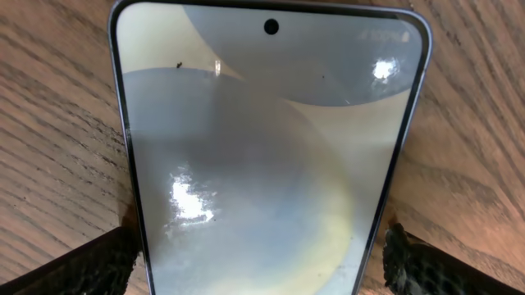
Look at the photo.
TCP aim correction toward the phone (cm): 0 right / 4 up
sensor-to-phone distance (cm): 7
